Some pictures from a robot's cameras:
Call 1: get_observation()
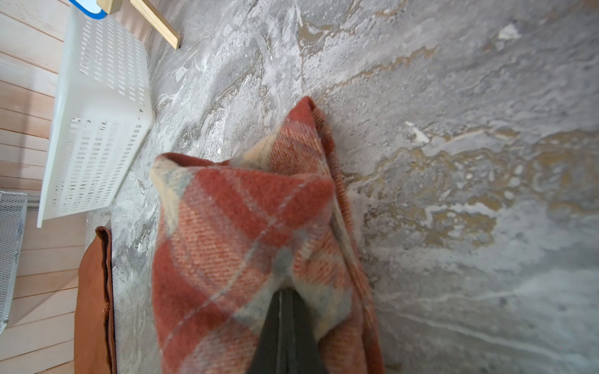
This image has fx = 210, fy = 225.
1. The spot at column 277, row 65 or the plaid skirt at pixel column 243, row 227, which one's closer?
plaid skirt at pixel column 243, row 227
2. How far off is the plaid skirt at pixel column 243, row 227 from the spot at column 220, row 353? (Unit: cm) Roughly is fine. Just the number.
5
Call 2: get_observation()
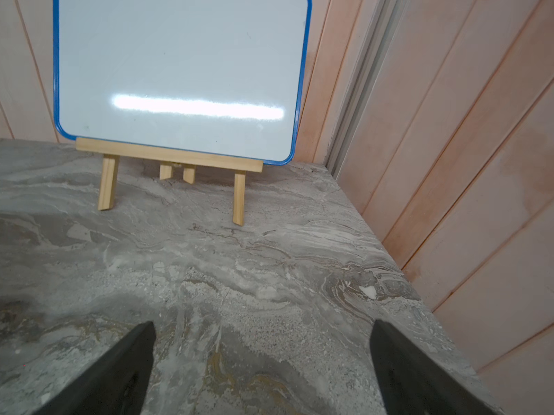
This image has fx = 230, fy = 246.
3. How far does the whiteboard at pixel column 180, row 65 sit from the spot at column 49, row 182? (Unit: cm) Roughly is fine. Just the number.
26
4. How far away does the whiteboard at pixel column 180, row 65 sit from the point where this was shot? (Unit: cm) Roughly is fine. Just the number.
28
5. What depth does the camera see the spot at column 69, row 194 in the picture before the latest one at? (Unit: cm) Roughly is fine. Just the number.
36
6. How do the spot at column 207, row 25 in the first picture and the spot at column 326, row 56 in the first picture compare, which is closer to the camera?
spot at column 326, row 56 in the first picture
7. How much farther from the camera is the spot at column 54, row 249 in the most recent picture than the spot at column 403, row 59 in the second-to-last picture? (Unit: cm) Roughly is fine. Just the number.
14
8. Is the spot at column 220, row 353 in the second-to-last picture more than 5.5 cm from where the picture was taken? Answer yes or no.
yes
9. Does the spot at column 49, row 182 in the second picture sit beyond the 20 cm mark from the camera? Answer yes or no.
yes
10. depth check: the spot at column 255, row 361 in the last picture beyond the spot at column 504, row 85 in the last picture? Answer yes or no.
no
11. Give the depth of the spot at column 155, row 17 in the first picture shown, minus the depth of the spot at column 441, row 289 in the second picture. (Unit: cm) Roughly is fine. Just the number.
-5
